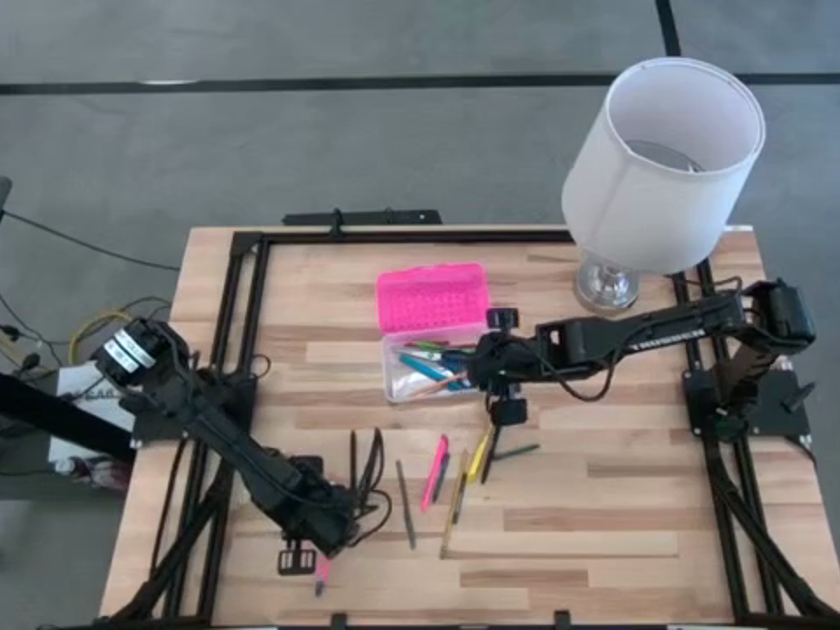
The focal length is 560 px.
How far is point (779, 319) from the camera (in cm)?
67.6
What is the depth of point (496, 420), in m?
0.866
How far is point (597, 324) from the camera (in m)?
0.734
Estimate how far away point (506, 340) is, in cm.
73.8
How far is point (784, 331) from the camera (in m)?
0.668
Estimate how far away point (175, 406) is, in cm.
64.1
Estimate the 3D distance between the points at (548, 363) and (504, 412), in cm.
15.5
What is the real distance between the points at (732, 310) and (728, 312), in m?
0.005
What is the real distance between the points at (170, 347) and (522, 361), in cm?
44.6
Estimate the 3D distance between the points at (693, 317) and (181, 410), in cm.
61.9
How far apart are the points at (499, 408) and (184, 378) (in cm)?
44.5
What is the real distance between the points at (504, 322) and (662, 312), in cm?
25.8
